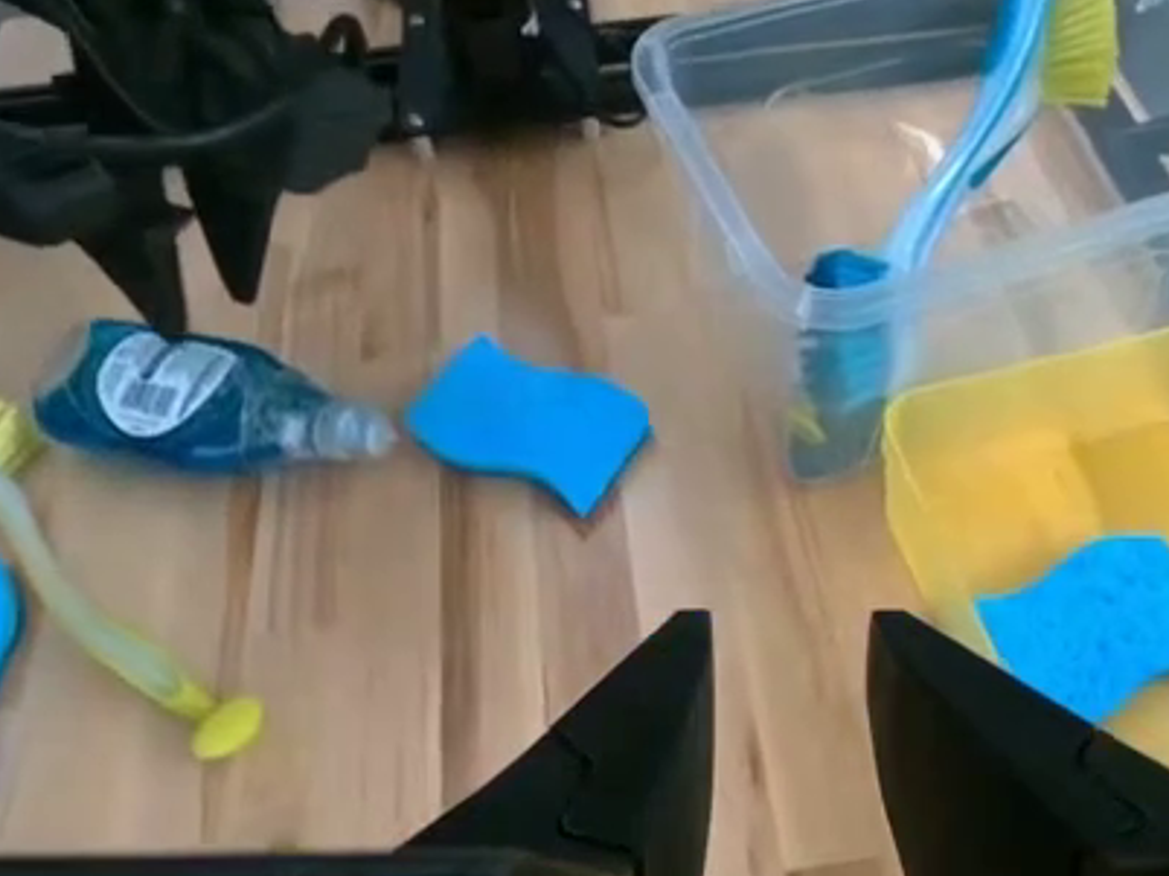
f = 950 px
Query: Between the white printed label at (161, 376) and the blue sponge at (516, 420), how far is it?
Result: about 6.6 inches
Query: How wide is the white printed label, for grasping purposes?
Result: about 1.9 inches
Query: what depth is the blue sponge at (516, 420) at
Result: about 18.2 inches
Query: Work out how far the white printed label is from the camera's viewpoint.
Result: about 17.6 inches
